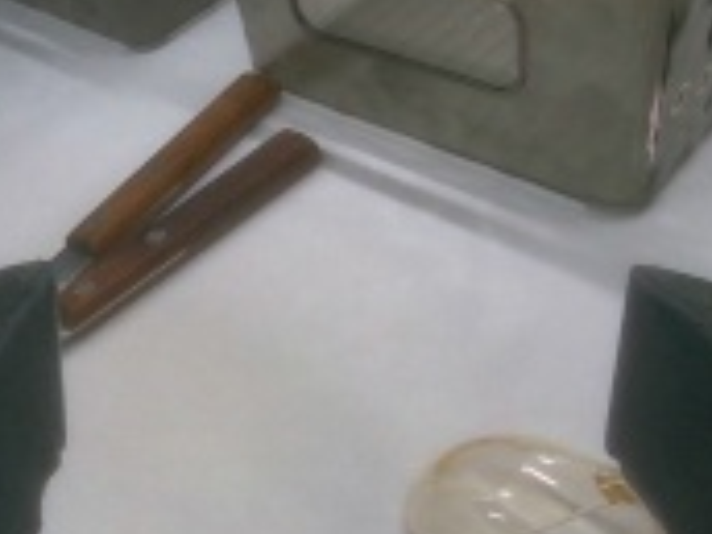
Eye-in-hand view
Q: Is the point at (701, 163) in excess of 500 mm from the lens?
A: No
Q: hey which is further back, the point at (349, 22) or the point at (660, 329)
A: The point at (349, 22)
Q: Which of the point at (200, 192) or the point at (300, 490) is the shorter distance from the camera?
A: The point at (300, 490)
Q: I want to know how far the point at (200, 192) is from the point at (171, 387). Answer in mm. A rough figure will do.
A: 67 mm
